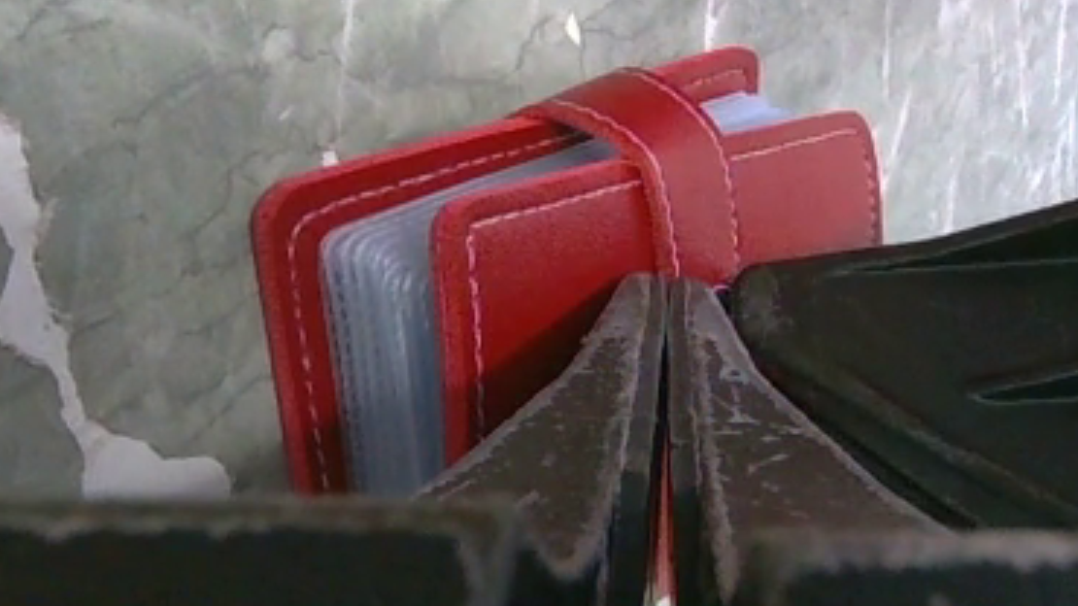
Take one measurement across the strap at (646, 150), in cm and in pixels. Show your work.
Physical size ≈ 3.3 cm
Edges: (587, 82), (740, 258)
Size in the image = sqrt((740 - 587)^2 + (258 - 82)^2) = 233 px
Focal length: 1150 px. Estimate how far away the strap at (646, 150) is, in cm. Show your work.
Depth = focal length * physical size / size in the image = 1150 * 3.3 / 233 = 16.3 cm
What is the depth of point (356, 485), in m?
0.135
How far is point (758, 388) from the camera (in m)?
0.102
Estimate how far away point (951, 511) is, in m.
0.140
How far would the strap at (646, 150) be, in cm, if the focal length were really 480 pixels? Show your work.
Depth = focal length * physical size / size in the image = 480 * 3.3 / 233 = 6.8 cm
